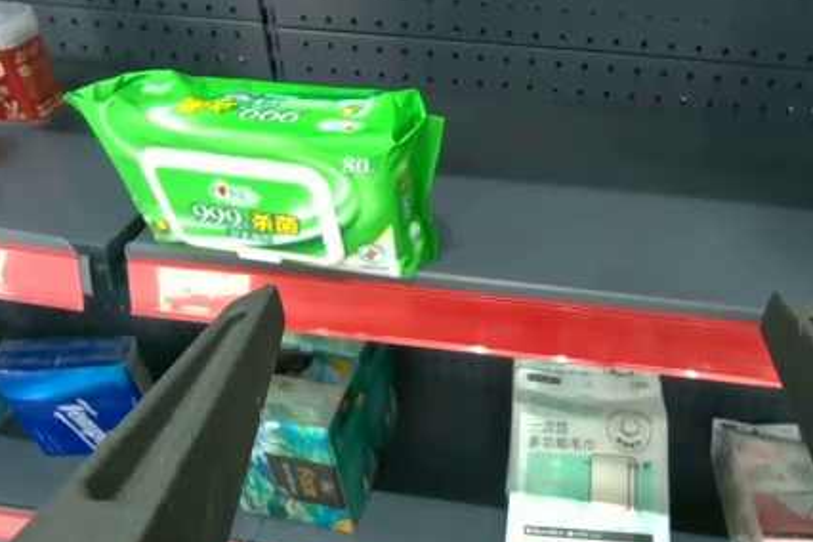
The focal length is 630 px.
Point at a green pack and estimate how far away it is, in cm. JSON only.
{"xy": [275, 168], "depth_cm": 32.0}
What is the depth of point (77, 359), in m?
0.628
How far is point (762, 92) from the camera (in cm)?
54.5
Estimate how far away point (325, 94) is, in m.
0.350
